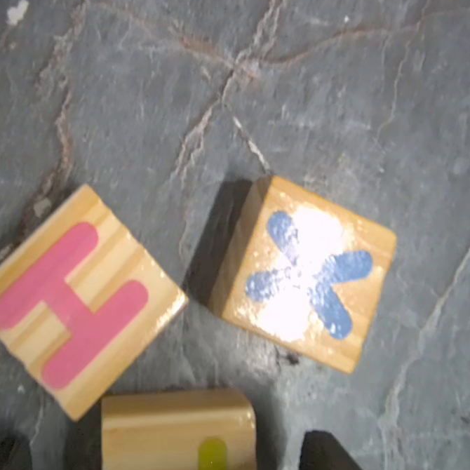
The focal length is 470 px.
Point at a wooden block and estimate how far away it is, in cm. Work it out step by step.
Location: (81, 297)
Edges: (19, 360), (140, 245)
Size in pixels = √((140 − 19)² + (360 − 245)²) = 167 px
Real size ≈ 2.9 cm
Distance from the camera = focal length × real size ÷ size in pixels = 470 × 2.9 ÷ 167 = 8.2 cm
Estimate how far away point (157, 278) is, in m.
0.090
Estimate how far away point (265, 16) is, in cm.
11.2
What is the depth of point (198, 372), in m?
0.105
